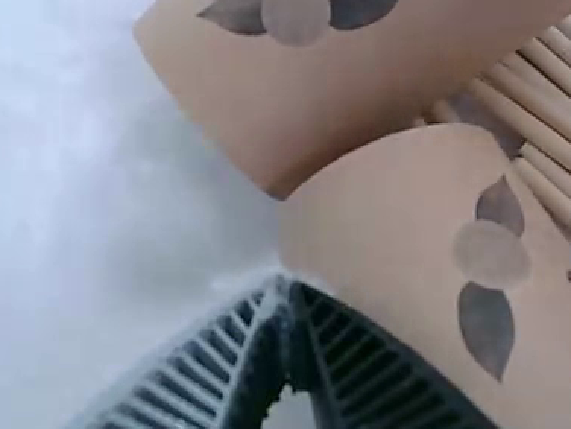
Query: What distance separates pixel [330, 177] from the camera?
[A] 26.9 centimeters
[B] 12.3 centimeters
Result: B
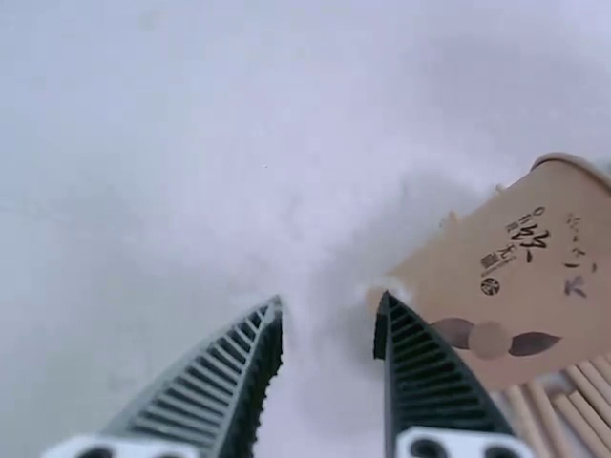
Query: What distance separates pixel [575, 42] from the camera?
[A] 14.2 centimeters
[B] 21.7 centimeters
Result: B
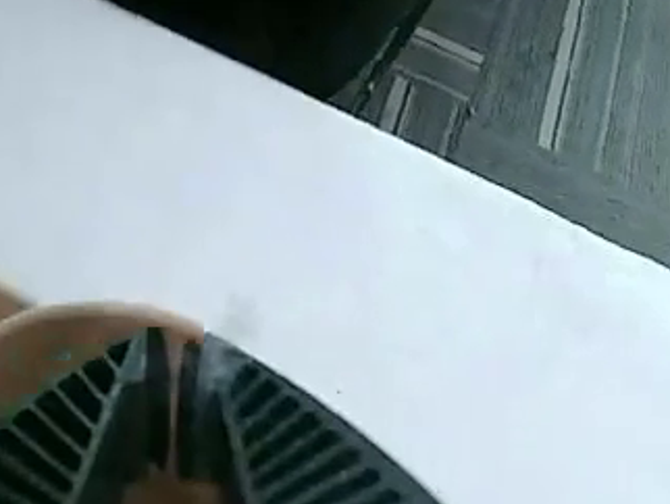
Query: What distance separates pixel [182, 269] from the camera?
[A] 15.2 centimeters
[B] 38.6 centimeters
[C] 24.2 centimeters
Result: B
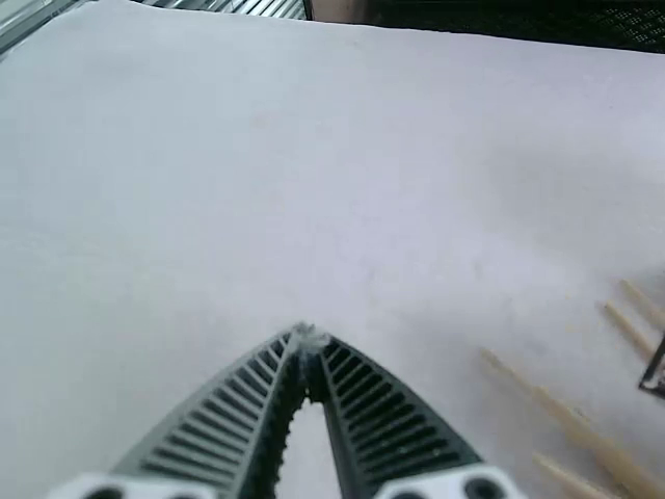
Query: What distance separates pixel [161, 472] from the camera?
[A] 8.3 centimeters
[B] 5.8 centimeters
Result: A
